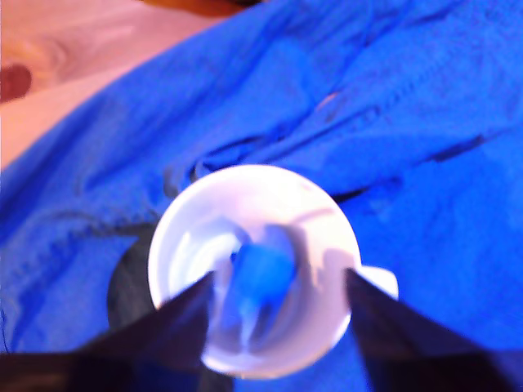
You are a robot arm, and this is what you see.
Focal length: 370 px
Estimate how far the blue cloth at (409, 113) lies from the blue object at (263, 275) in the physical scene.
0.151 m.
